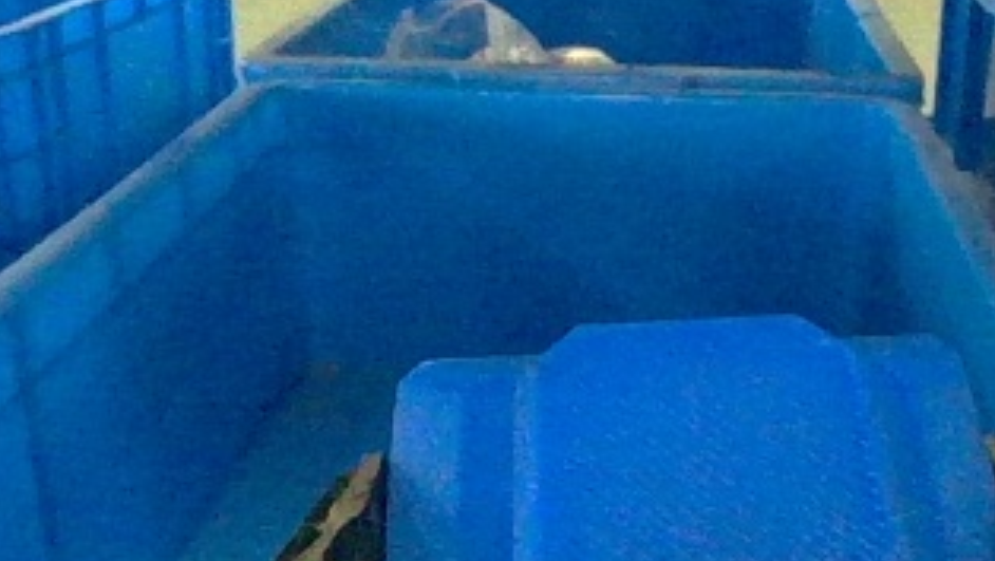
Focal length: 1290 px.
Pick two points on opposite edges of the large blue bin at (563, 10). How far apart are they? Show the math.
Physical size ≈ 34.7 cm
Edge pixels: (339, 2), (887, 23)
Size in pixels = √((887 - 339)² + (23 - 2)²) = 548 px
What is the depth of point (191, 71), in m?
1.028
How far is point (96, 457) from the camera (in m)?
0.443
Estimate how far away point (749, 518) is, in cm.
7.1
